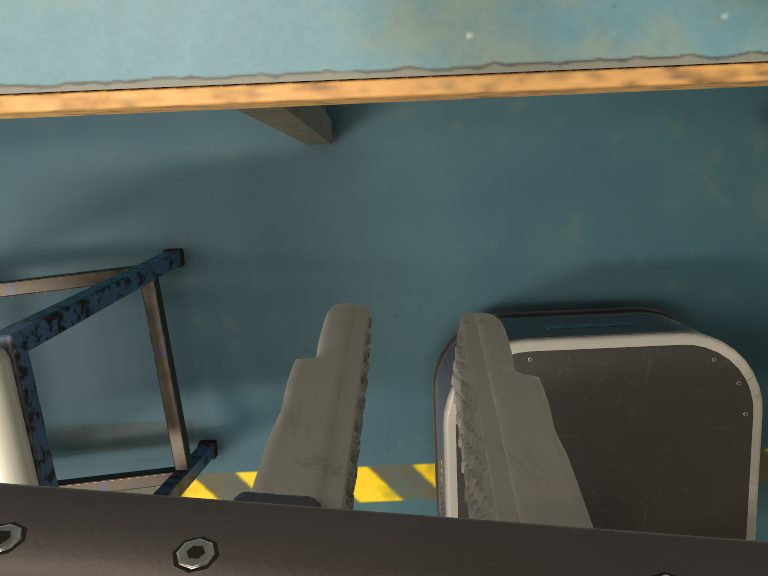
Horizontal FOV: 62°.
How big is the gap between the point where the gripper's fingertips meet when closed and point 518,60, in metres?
0.237

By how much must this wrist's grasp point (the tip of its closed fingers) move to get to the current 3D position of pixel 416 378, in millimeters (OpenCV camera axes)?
(54, 156, 1032)

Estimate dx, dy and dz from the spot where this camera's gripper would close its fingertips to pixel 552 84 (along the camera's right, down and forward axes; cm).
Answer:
(8.4, -12.5, 18.3)

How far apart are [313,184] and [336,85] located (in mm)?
796

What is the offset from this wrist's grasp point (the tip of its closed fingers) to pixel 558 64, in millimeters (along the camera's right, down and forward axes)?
(87, -135, 182)

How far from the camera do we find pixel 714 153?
1.131m

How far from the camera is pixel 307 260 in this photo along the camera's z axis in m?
1.155

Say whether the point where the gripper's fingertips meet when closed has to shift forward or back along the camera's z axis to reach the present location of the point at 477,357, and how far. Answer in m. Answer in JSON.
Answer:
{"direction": "back", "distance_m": 0.025}

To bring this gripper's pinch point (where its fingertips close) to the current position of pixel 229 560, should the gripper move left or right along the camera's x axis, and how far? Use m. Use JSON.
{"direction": "left", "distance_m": 0.024}

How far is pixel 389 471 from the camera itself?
122.6 centimetres

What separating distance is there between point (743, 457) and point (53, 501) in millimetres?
1084

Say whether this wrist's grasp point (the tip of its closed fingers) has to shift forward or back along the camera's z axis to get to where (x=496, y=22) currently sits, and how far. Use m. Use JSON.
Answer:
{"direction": "forward", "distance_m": 0.178}

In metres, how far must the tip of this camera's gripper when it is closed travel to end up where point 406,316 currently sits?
1.013

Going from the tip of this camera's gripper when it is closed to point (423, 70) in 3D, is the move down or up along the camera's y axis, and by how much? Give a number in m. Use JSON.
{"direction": "up", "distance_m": 0.132}

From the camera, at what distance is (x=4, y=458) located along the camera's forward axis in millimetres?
634

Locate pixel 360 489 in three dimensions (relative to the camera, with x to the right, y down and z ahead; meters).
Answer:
(-0.045, 0.390, 1.231)

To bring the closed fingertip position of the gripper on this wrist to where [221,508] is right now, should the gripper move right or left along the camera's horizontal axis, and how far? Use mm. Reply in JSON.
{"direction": "left", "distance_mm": 26}

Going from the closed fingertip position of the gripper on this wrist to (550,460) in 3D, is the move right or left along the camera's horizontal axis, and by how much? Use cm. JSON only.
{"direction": "right", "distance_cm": 2.0}

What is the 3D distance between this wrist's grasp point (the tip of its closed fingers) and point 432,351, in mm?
1032

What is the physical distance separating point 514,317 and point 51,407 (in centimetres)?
87.2
